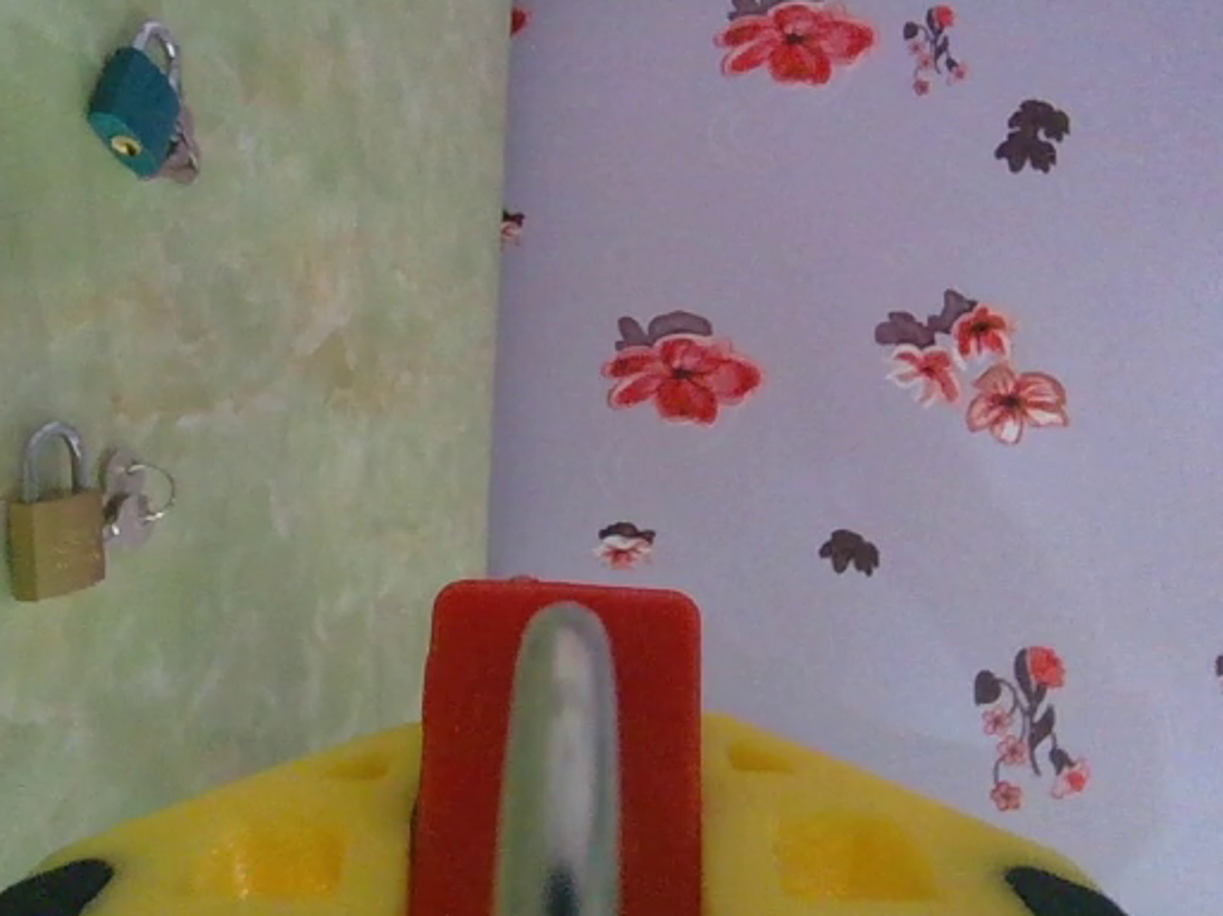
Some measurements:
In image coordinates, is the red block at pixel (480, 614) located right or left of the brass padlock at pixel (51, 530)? right
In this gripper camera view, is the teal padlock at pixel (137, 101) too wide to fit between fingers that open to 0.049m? No.
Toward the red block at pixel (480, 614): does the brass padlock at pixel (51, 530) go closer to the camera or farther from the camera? closer
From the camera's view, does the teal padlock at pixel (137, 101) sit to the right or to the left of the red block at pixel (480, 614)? left
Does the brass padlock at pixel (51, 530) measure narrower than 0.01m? No.
